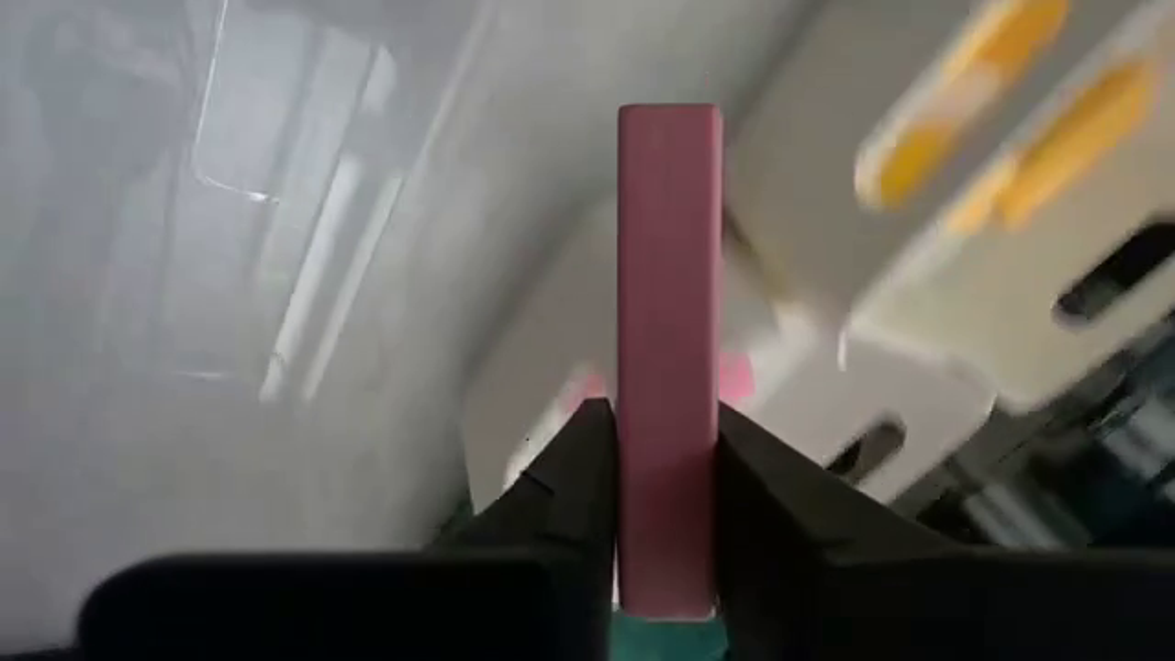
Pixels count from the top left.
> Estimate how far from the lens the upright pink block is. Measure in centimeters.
8.3
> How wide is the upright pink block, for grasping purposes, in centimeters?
1.4
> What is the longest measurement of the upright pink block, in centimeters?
7.2
